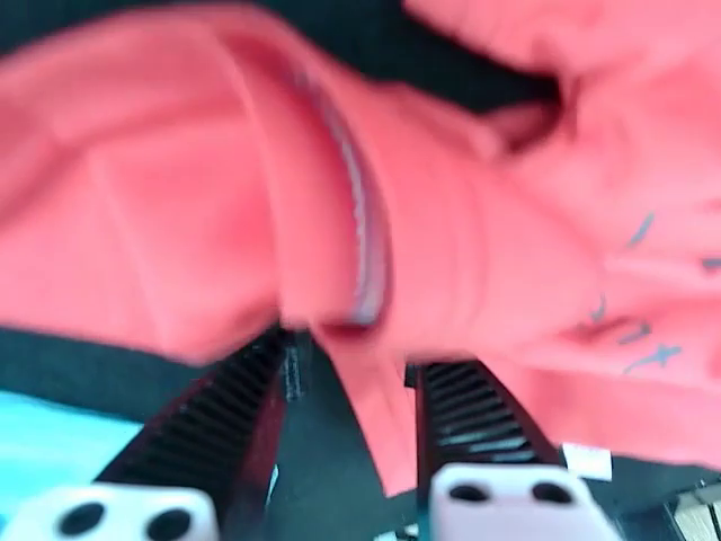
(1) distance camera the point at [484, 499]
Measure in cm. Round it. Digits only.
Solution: 8
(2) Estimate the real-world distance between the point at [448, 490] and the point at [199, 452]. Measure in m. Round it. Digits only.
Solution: 0.04
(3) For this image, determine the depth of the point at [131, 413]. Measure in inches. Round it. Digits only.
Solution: 7
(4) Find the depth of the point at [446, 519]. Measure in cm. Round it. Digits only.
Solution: 7
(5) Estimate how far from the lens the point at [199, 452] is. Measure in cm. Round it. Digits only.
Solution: 9
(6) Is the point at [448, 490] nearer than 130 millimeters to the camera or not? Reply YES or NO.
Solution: YES
